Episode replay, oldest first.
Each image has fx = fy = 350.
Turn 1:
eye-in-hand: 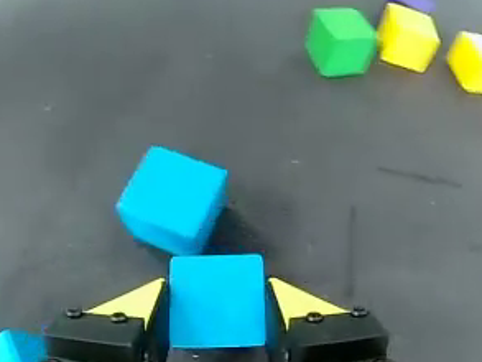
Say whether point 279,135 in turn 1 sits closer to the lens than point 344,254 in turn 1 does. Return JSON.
{"value": false}

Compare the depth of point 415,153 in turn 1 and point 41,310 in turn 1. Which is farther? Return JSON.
{"value": "point 415,153 in turn 1"}

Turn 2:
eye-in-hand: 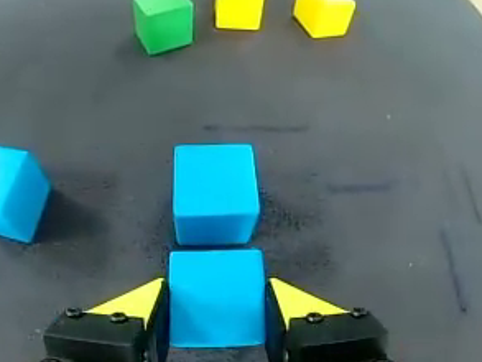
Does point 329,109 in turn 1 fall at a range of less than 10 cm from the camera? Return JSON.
{"value": false}

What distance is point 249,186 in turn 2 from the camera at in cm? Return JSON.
{"value_cm": 12.3}

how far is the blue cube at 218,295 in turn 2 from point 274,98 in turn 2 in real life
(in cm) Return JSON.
{"value_cm": 12.2}

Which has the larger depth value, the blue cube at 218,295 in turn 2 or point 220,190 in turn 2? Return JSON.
{"value": "point 220,190 in turn 2"}

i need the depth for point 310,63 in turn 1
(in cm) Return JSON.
{"value_cm": 20.2}

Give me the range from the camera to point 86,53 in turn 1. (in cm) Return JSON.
{"value_cm": 19.7}

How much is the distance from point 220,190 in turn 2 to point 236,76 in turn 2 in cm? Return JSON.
{"value_cm": 9.8}

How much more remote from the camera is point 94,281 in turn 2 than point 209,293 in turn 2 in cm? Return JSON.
{"value_cm": 2.5}

